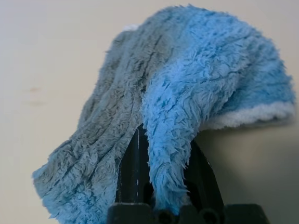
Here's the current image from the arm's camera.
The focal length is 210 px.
1. So how far is point 46,139 from the rag seen at 183,115?
1. 3 inches 2. 5 inches 3. 7 inches
2
2. distance from camera to the rag seen at 183,115?
1. 8 inches 2. 17 inches 3. 3 inches
3
3. I want to know how far point 97,58 is from point 181,99.
1. 4 inches 2. 1 inch 3. 2 inches
1
4. How far is point 43,137 from where the picture was taken?
1. 6 inches 2. 4 inches
1
5. What is the depth value of point 194,149?
1. 1 inch 2. 2 inches 3. 4 inches
3
6. Tell me which of point 181,99 and point 46,139 sits nearer to the lens.
1. point 46,139 2. point 181,99
2
7. Let me know the depth of point 120,26.
1. 21 inches 2. 7 inches 3. 12 inches 4. 4 inches
2
